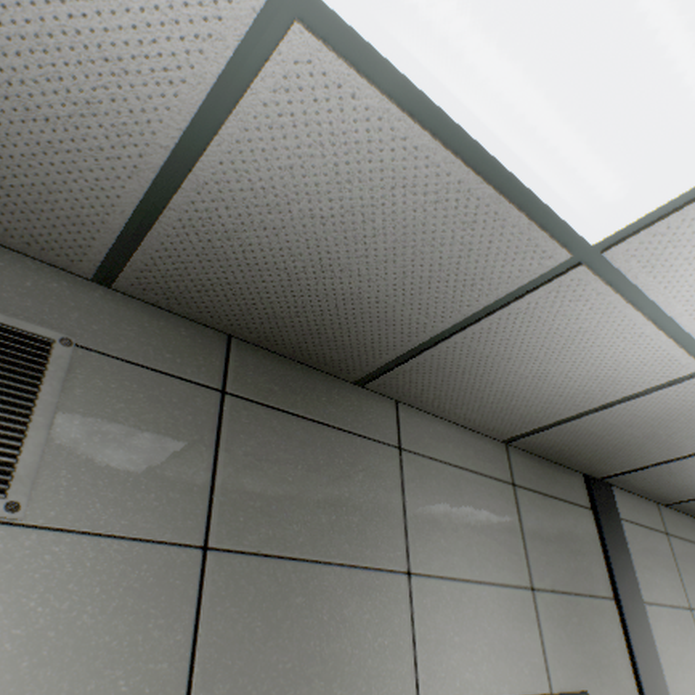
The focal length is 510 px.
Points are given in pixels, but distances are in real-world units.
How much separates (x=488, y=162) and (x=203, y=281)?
2.78ft

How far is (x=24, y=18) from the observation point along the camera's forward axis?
0.92 metres

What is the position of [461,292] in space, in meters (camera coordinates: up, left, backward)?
(0.16, -0.35, -1.58)

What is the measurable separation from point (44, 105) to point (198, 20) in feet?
1.24

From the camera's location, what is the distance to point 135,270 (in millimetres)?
1474

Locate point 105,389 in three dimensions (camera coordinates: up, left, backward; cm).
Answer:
(-12, 67, -142)

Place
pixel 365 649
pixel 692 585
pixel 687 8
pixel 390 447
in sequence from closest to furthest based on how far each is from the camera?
1. pixel 687 8
2. pixel 365 649
3. pixel 390 447
4. pixel 692 585

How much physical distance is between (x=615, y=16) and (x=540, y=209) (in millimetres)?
454

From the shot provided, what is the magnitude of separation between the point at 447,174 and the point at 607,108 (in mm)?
343

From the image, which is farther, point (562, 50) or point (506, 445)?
point (506, 445)

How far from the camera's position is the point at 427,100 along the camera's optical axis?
1074 mm

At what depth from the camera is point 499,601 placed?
6.94 feet

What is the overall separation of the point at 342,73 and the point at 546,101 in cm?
42

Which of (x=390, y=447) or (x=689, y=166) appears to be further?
(x=390, y=447)

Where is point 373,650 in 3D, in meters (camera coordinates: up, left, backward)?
(-0.98, -0.08, -1.61)

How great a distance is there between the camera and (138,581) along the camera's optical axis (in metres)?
1.26

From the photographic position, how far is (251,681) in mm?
1327

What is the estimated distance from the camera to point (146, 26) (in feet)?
3.07

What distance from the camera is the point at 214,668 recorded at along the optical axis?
4.21 feet

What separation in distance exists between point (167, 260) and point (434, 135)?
0.78 metres

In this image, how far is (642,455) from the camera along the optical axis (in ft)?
9.23

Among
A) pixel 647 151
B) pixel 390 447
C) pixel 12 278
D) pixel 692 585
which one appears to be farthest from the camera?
pixel 692 585

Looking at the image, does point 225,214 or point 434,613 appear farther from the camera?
point 434,613
